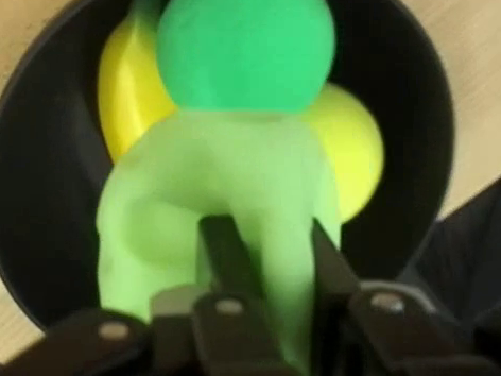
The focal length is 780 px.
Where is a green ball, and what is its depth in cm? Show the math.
Location: (245, 28)
Edges: (159, 29), (334, 36)
Apparent size = √((334 - 159)² + (36 - 29)²) = 175 px
Physical size ≈ 5.3 cm
Distance = focal length × physical size / apparent size = 780 × 5.3 / 175 = 23.6 cm
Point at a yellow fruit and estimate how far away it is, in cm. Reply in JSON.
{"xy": [132, 94], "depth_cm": 26.7}
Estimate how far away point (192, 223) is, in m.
0.174
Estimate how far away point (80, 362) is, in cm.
11.1
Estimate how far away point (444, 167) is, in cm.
25.5
